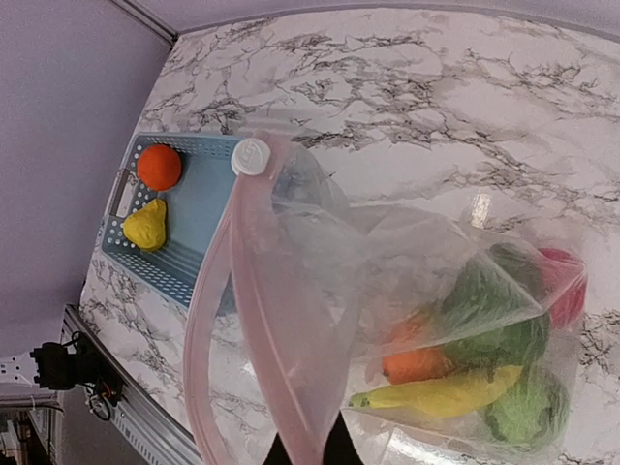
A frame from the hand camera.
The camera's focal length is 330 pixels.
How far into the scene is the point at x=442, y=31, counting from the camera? 0.364 metres
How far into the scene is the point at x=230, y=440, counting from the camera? 0.391 metres
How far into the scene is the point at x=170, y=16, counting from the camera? 0.638 metres
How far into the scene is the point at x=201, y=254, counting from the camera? 0.474 metres
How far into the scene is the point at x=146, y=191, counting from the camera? 0.534 metres
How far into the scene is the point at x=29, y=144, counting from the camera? 0.528 metres
